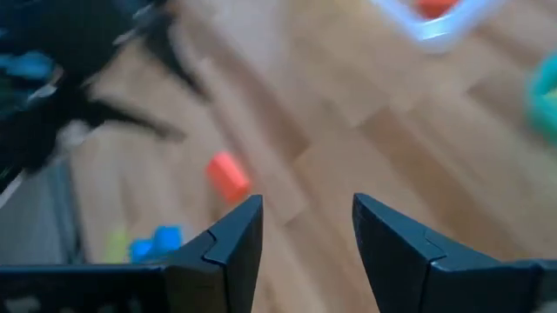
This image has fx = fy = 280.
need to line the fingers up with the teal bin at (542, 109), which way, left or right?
Right.
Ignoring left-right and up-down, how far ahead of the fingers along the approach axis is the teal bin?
9.2 cm.
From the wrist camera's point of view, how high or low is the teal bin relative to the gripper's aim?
Up: 2.0 cm.
